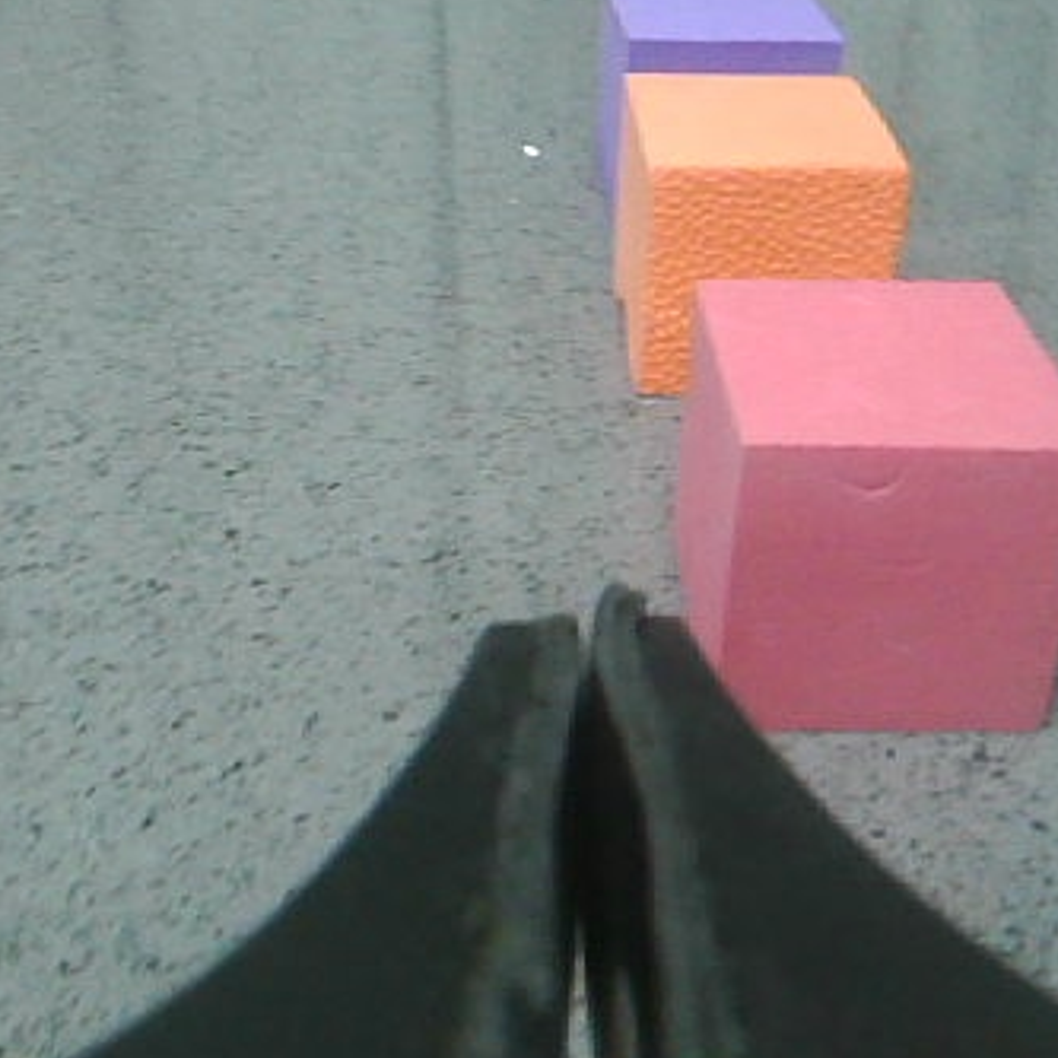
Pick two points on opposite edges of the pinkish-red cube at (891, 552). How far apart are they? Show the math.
Physical span ≈ 8.2 cm
Edges: (891, 281), (891, 729)
Span in pixels = 729 − 281 = 448 px
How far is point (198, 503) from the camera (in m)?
0.33
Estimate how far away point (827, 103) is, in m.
0.39
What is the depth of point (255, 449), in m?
0.35
